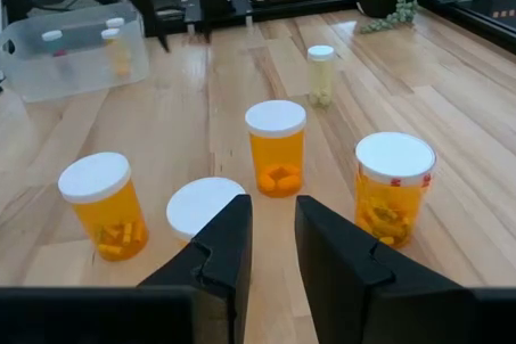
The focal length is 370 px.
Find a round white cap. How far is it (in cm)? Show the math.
Pixel: (205, 195)
Edges: (171, 225), (227, 178)
Apparent size = √((227 − 171)² + (225 − 178)²) = 73 px
Actual size ≈ 4.1 cm
Depth = focal length × actual size ÷ apparent size = 370 × 4.1 ÷ 73 = 20.8 cm
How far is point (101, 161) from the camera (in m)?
0.248
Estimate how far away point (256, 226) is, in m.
0.279
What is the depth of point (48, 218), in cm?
30.2
